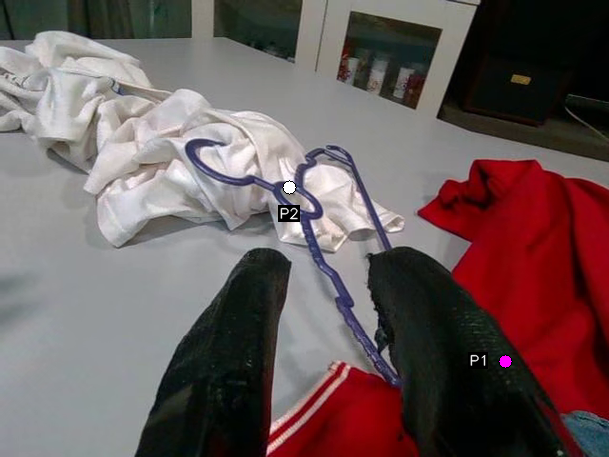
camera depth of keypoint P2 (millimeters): 316
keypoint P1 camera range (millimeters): 60
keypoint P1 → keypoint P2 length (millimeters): 264
